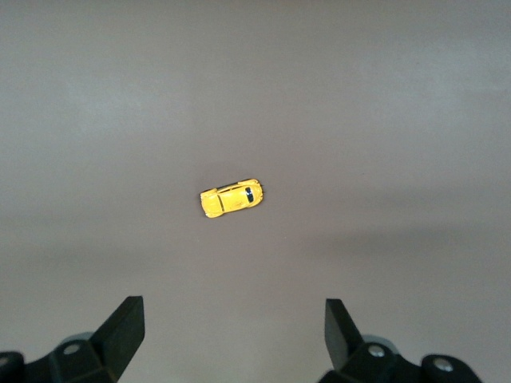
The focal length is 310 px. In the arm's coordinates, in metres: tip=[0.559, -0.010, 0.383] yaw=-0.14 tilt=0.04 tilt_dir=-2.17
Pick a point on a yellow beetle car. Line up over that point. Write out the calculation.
Yellow beetle car: pixel (243, 195)
Spot straight below the gripper: (253, 195)
Gap right in the image: about -0.014 m
Gap up in the image: about 0.002 m
Image right, in the arm's axes = (cos(yaw), sin(yaw)) = (cos(-0.14), sin(-0.14)) = (0.990, -0.140)
Image up, in the arm's axes = (-sin(yaw), cos(yaw)) = (0.140, 0.990)
Move = gap right * image right + gap up * image up = -0.014 * (0.990, -0.140) + 0.002 * (0.140, 0.990) = (-0.014, 0.004) m
Goal = tip + move = (0.559, -0.010) + (-0.014, 0.004) = (0.545, -0.006) m
Distance to move = sqrt((-0.014)^2 + 0.004^2) = 0.015 m
Lined up already (within 0.02 m)? 0.015 < 0.02, so yes
